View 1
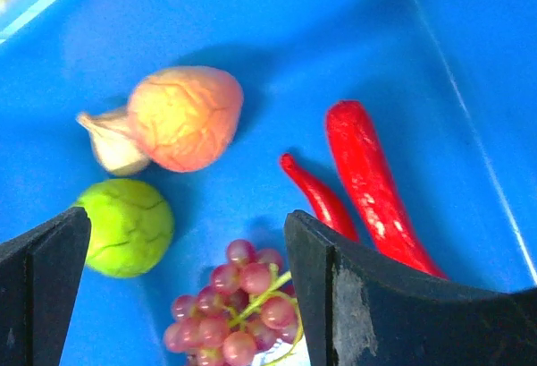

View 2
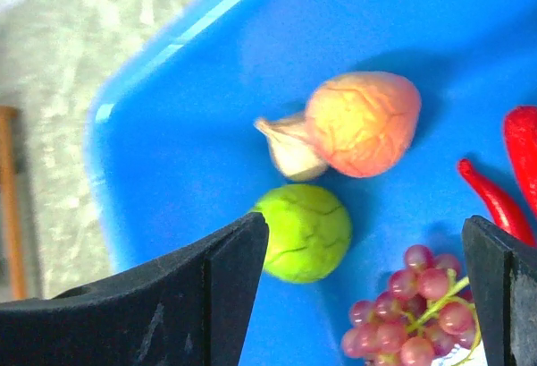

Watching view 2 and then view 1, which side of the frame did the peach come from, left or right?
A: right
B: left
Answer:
A
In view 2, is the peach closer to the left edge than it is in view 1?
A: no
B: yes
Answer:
A
